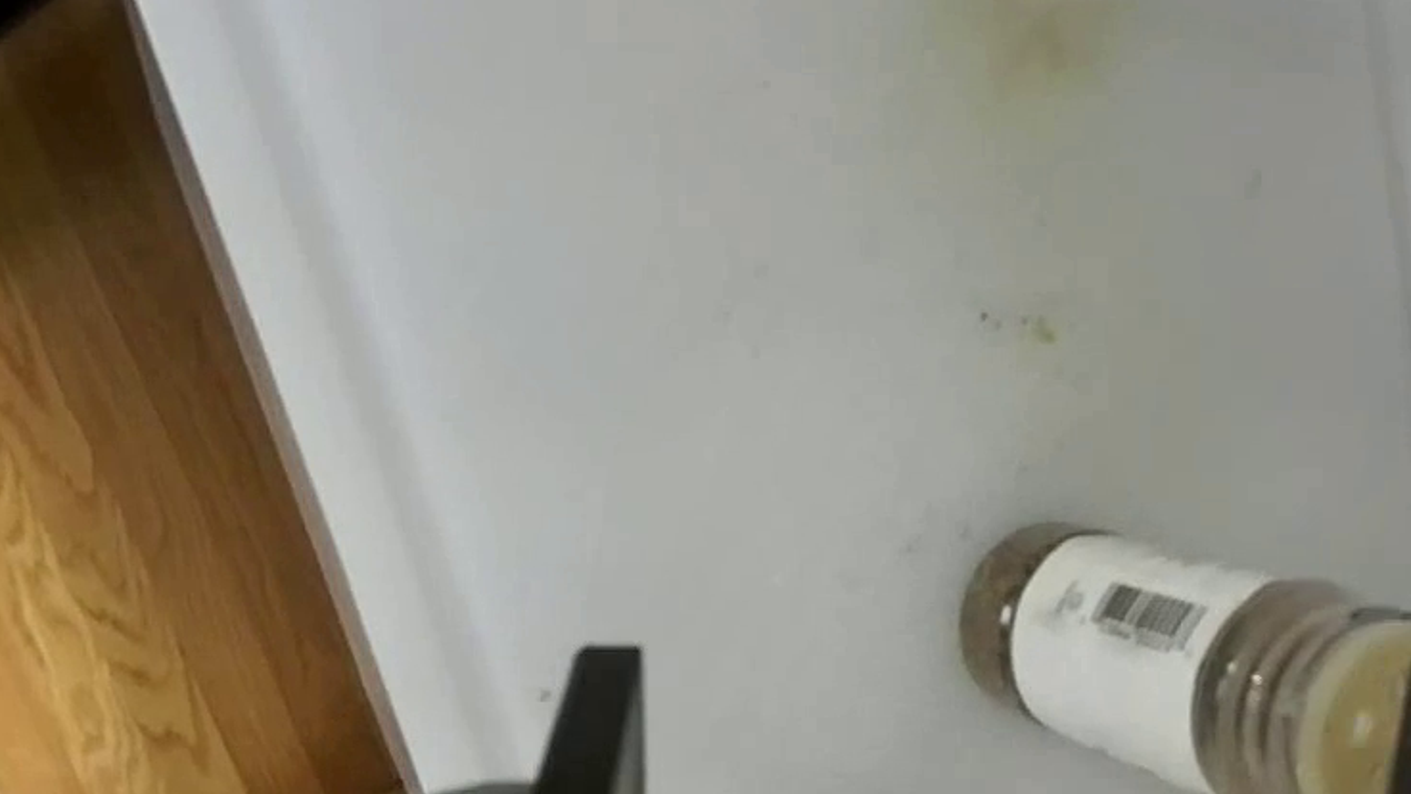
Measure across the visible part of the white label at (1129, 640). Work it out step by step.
Physical size ≈ 4.0 cm
Edges: (1098, 748), (1155, 551)
Size in pixels = sqrt((1155 - 1098)^2 + (748 - 551)^2) = 205 px
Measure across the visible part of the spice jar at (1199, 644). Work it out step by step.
Physical size ≈ 4.0 cm
Edges: (1163, 777), (1221, 566)
Size in pixels = sqrt((1221 - 1163)^2 + (777 - 566)^2) = 219 px
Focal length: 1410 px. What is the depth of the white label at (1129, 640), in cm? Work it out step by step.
Distance = focal length * physical size / size in pixels = 1410 * 4.0 / 205 = 27.5 cm
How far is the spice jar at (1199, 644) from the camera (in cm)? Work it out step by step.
Distance = focal length * physical size / size in pixels = 1410 * 4.0 / 219 = 25.8 cm
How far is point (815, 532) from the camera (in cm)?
30.4
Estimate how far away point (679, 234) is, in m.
0.284
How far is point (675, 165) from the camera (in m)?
0.281
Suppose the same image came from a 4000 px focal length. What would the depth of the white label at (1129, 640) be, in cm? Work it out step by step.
Distance = focal length * physical size / size in pixels = 4000 * 4.0 / 205 = 78.0 cm
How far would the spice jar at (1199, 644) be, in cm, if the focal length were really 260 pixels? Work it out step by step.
Distance = focal length * physical size / size in pixels = 260 * 4.0 / 219 = 4.7 cm
